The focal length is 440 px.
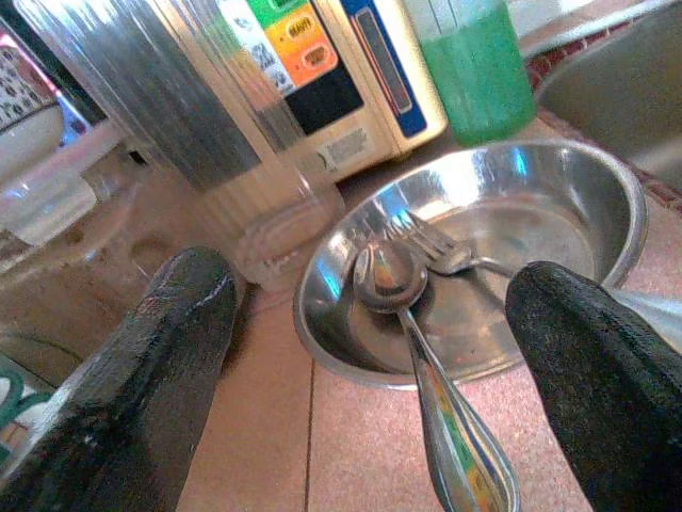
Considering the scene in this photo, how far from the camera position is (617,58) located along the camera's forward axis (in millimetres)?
371

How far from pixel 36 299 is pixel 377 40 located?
247mm

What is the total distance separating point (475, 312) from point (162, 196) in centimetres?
18.2

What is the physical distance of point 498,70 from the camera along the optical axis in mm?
285

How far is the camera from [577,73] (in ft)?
1.22

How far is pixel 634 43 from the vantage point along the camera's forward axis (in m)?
0.36

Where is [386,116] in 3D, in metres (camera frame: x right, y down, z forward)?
(0.030, -0.099, 0.304)

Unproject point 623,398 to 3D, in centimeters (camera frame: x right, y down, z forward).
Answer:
(4.2, 2.1, 6.4)

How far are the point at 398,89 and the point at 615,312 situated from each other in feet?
0.83

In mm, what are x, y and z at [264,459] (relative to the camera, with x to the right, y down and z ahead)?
(-37, 95, 199)

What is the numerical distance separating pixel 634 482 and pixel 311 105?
0.918 ft

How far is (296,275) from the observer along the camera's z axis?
0.953 ft

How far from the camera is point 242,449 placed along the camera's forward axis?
8.27 inches

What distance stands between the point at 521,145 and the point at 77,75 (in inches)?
9.35

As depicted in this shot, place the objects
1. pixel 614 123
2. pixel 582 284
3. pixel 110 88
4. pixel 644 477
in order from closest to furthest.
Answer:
1. pixel 644 477
2. pixel 582 284
3. pixel 110 88
4. pixel 614 123

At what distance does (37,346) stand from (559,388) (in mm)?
258

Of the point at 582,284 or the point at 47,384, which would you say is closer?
the point at 582,284

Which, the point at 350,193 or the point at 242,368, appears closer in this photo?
the point at 242,368

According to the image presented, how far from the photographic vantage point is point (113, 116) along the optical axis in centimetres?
23.4

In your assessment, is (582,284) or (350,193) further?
(350,193)

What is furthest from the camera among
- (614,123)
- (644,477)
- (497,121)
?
(614,123)

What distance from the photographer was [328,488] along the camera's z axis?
17.3 centimetres

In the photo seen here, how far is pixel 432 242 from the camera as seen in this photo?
0.827 feet
